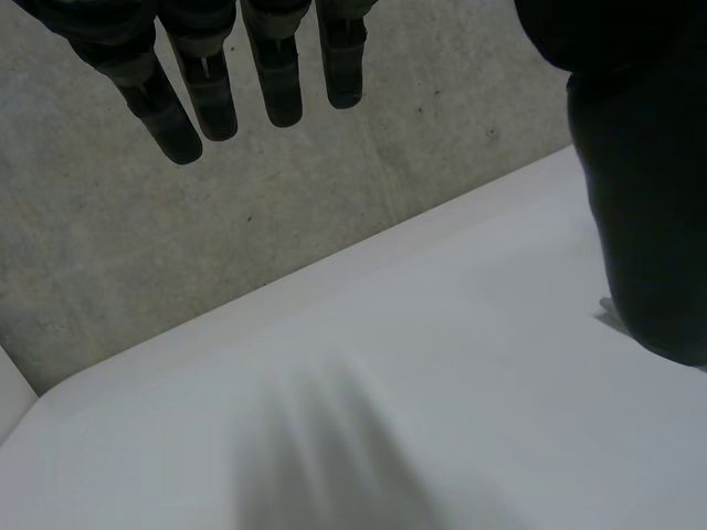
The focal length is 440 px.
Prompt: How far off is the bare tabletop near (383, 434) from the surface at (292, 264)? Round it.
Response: 0.44 metres

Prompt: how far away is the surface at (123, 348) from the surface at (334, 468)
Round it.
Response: 0.50 metres

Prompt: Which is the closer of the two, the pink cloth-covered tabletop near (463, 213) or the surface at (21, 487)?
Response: Not in view

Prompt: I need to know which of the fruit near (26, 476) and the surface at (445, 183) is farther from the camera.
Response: Can't see any fruit

